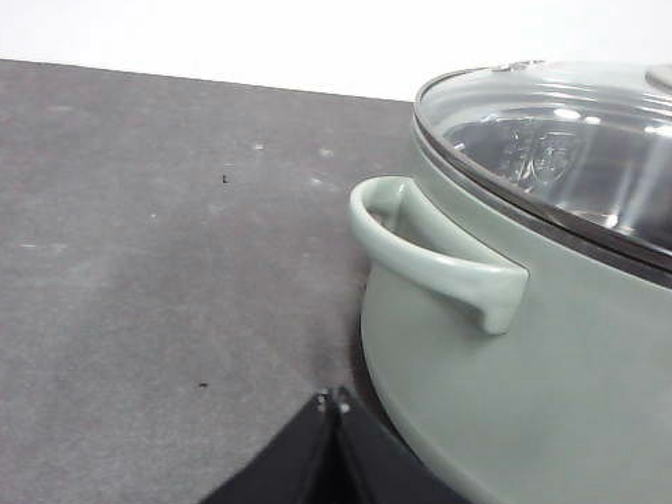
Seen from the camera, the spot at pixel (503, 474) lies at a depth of 23 cm.
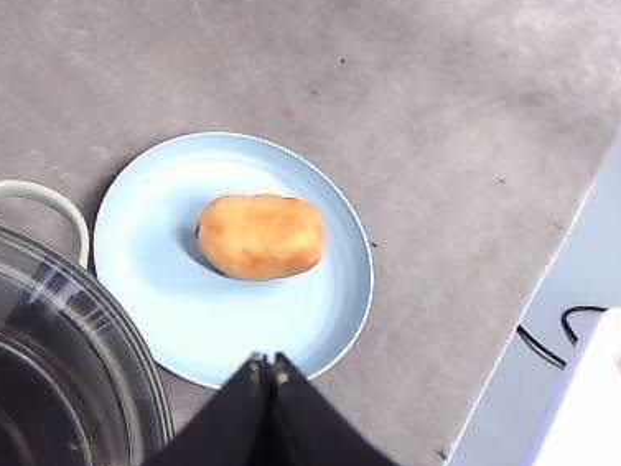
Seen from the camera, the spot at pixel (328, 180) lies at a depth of 58 cm.
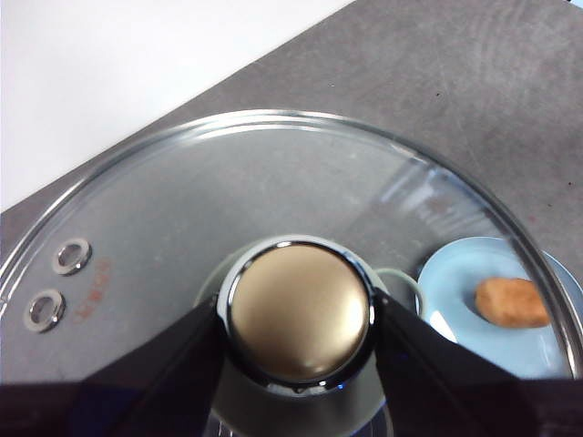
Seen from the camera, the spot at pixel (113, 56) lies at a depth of 59 cm.
